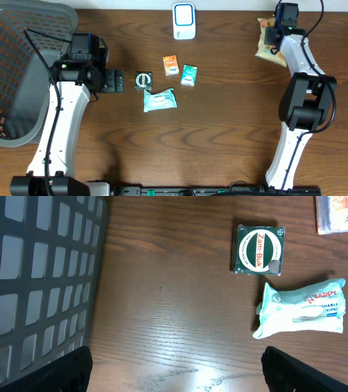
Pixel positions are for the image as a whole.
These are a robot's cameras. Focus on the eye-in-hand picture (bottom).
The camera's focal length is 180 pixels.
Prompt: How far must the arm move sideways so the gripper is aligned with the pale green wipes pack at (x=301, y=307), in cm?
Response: Roughly 16.3 centimeters right.

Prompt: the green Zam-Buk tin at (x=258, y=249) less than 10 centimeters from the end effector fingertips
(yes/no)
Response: No

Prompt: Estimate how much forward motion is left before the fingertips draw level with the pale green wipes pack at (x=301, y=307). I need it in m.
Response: I'd say 0.124 meters.

